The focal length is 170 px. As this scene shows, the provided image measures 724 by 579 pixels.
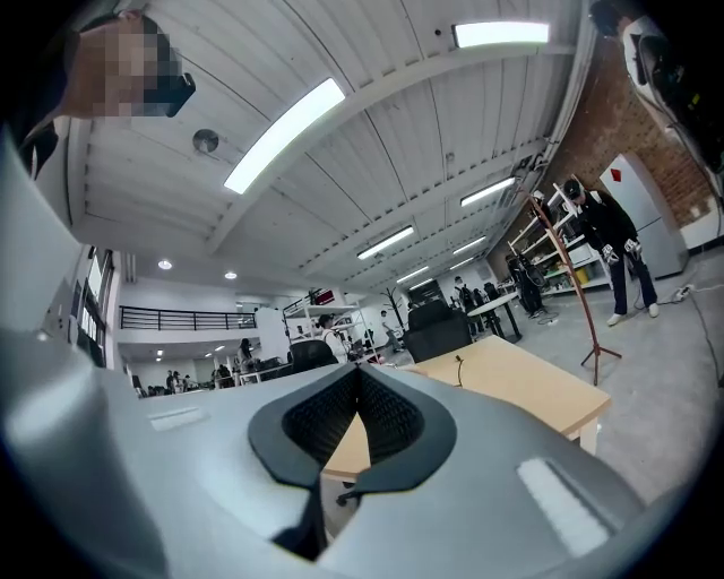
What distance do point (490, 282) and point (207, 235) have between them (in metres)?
4.82

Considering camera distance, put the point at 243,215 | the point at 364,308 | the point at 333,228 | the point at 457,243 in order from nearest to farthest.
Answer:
the point at 243,215, the point at 333,228, the point at 457,243, the point at 364,308

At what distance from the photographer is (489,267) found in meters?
3.34

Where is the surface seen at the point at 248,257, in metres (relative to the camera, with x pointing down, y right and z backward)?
(-0.354, -1.301, -1.739)

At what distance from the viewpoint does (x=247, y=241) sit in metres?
1.52

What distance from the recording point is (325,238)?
1959 mm

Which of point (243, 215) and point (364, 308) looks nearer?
point (243, 215)

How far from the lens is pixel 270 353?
4.42m

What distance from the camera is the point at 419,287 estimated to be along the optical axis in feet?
12.58

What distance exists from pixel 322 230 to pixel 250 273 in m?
0.99

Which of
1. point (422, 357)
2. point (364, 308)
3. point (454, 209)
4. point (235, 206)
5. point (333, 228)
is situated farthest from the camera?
point (364, 308)

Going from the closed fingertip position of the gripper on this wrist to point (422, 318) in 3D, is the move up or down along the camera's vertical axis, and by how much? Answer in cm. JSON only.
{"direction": "down", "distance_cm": 10.4}

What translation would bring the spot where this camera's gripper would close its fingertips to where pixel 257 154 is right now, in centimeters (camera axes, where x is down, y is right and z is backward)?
(-72.4, -51.5, -54.0)

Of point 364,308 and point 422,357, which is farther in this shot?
point 364,308

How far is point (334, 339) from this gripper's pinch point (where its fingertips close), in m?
1.61

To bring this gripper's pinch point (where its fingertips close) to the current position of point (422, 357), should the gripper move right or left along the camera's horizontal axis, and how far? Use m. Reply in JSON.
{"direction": "right", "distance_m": 0.315}

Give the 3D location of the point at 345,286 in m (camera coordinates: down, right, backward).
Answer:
(-0.026, -0.321, -3.415)

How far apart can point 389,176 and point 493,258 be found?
3.39m

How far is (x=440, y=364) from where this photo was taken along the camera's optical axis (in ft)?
2.08

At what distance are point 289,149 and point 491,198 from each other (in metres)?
2.88

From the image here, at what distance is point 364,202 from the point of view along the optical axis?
163.3 centimetres

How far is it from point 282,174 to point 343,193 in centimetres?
56.5

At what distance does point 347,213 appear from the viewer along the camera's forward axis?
1.69 m

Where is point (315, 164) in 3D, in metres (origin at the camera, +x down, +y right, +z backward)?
(-0.909, -0.342, -1.073)

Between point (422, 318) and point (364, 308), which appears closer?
point (422, 318)

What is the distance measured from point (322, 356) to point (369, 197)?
1501 mm

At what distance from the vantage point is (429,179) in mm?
1546
